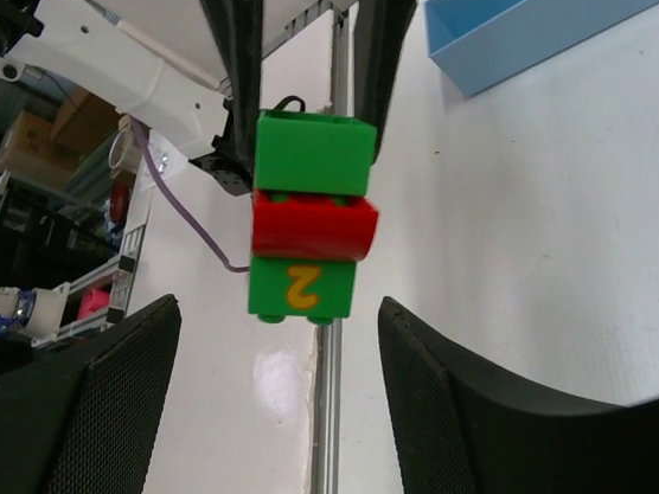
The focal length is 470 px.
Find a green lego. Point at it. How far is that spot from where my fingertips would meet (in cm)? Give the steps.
Where the fingertips would meet: at (278, 306), depth ≈ 14.9 cm
Green lego: at (319, 153), depth ≈ 12.6 cm
Ahead = object depth − fingertip depth = 12.6 − 14.9 = -2.3 cm
Right of the fingertips ≈ 1.2 cm
Down from the fingertips ≈ -4.4 cm
Straight-line distance = √(ahead² + right² + down²) = √((-2.3)² + 1.2² + (-4.4)²) = 5.1 cm
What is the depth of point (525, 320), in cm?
34.9
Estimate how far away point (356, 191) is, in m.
0.129
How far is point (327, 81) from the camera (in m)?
0.641
